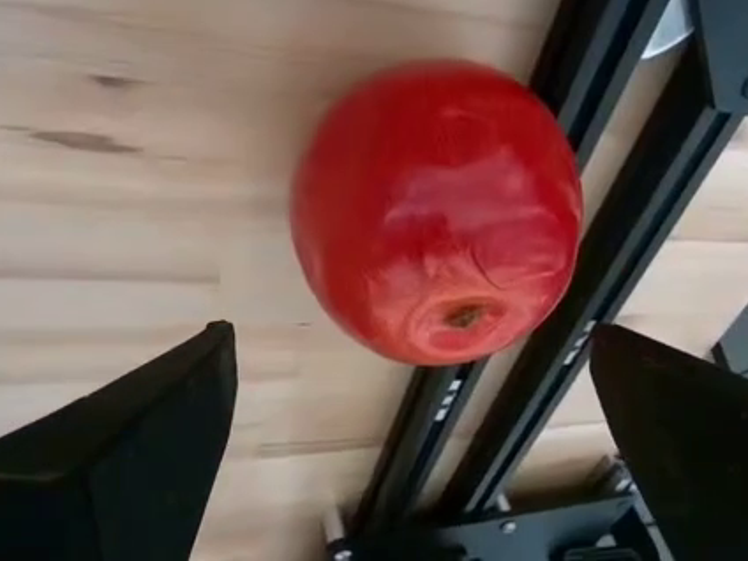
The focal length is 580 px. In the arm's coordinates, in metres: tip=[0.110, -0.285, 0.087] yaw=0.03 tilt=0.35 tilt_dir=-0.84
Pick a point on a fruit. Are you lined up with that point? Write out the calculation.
Fruit: at (438, 191)
Where the gripper would land: (390, 263)
Error right in the picture ≈ 0.011 m
Error up in the picture ≈ 0.015 m
Picture right, in the arm's axes = (cos(yaw), sin(yaw)) = (cos(0.03), sin(0.03)) = (1.000, 0.030)
Picture up, in the arm's axes = (-sin(yaw), cos(yaw)) = (-0.030, 1.000)
Move = error right * picture right + error up * picture up = 0.011 * (1.000, 0.030) + 0.015 * (-0.030, 1.000) = (0.011, 0.015) m
Goal = tip + move = (0.110, -0.285) + (0.011, 0.015) = (0.121, -0.270) m
Distance to move = sqrt(0.011^2 + 0.015^2) = 0.019 m
Lined up (within 0.02 m)? 0.019 < 0.02, so yes
